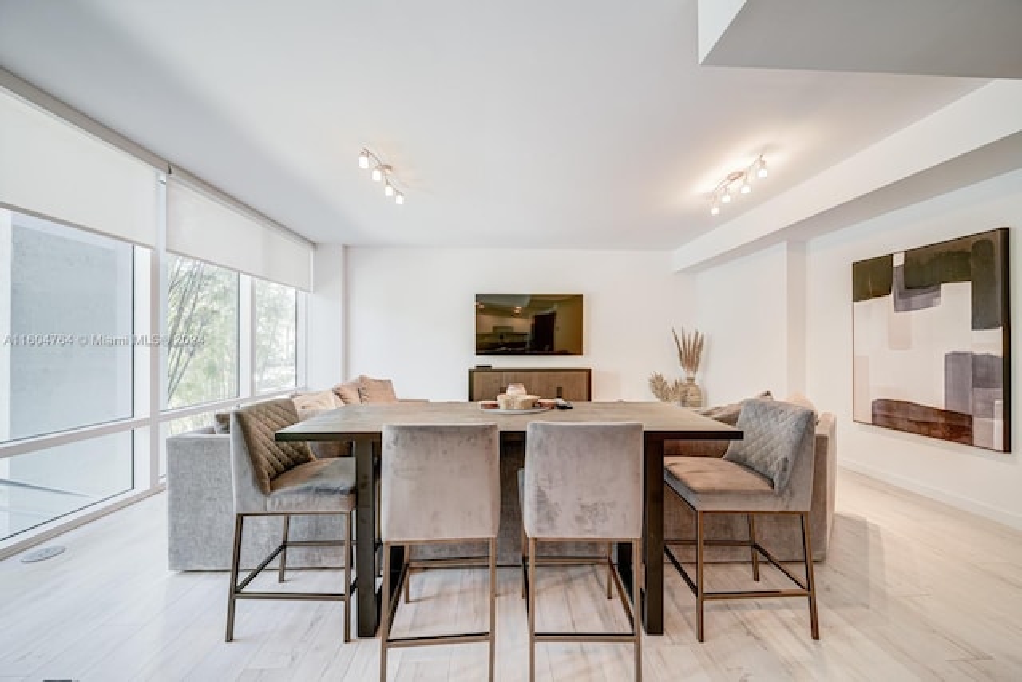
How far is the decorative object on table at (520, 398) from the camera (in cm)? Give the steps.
Edges: (496, 398), (539, 398)
Real size ≈ 23.1 cm
Apparent size = 539 - 496 = 43 px
Focal length ≈ 420 px
Distance = focal length × real size / apparent size = 420 × 23.1 / 43 = 225.6 cm
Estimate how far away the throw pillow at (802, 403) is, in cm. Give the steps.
Edges: (784, 399), (820, 416)
Real size ≈ 24.4 cm
Apparent size = √((820 - 784)² + (416 - 399)²) = 40 px
Distance = focal length × real size / apparent size = 420 × 24.4 / 40 = 256.2 cm
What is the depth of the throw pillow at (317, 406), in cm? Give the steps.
Edges: (296, 410), (337, 395)
Real size ≈ 31.3 cm
Apparent size = √((337 - 296)² + (410 - 395)²) = 44 px
Distance = focal length × real size / apparent size = 420 × 31.3 / 44 = 298.8 cm
